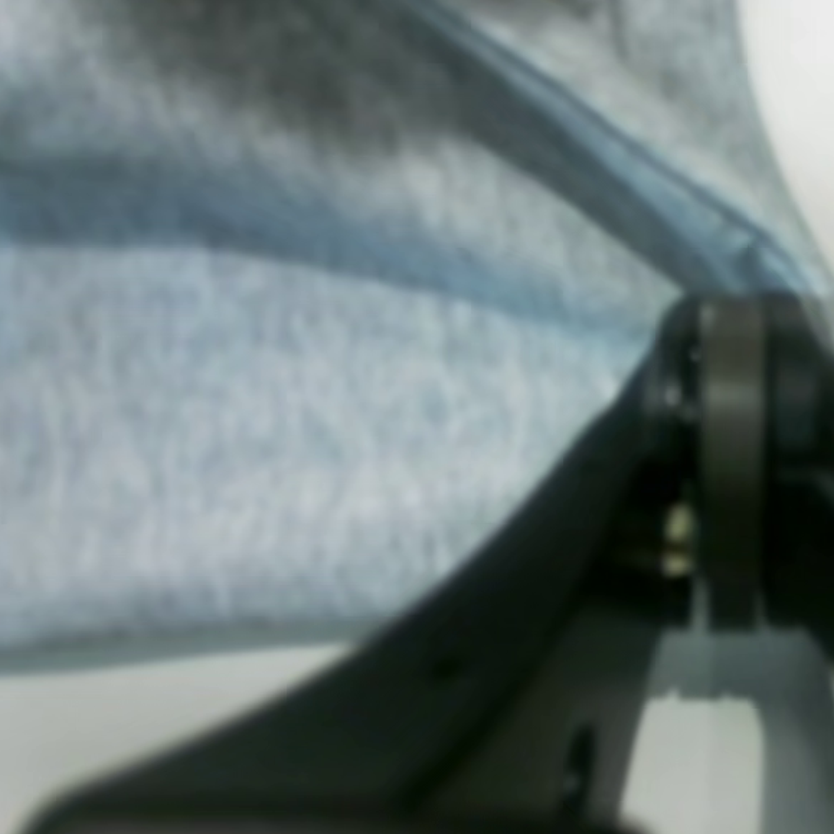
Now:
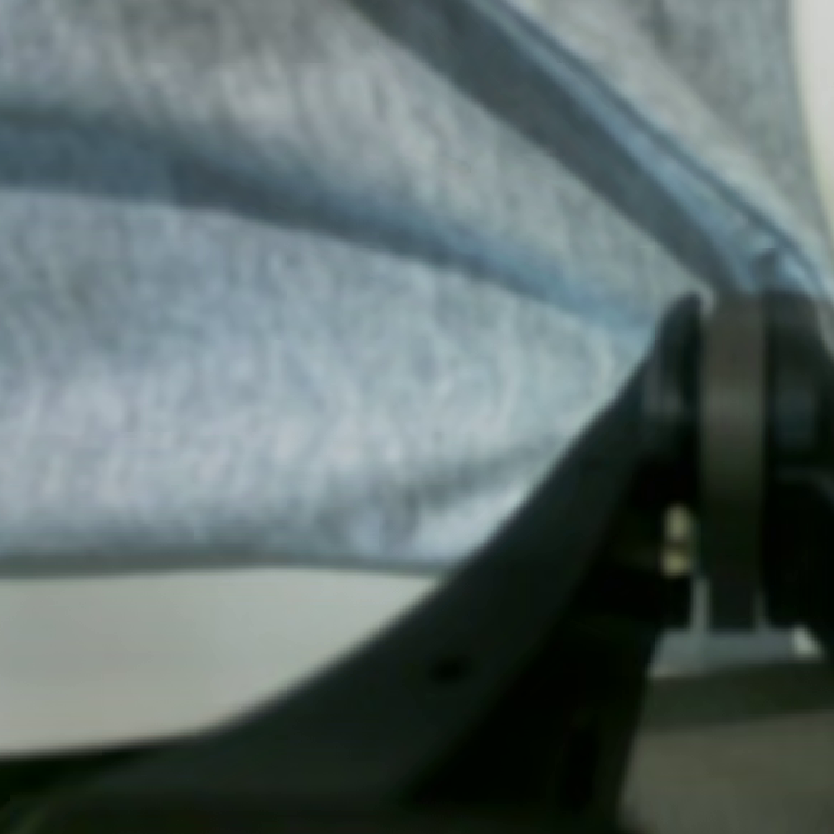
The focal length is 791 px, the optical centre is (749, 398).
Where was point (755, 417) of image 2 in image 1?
moved
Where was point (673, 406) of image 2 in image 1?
on the gripper
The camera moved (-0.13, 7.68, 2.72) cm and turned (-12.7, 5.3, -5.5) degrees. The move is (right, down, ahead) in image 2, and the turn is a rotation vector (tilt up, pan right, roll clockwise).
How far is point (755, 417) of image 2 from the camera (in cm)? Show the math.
Same point in image 1: it moved, so can't triangulate
Estimated depth ≈ 8.9 cm
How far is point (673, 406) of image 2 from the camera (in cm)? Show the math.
Same point in image 1: it moves with the camera, so can't triangulate
Estimated depth ≈ 9.1 cm
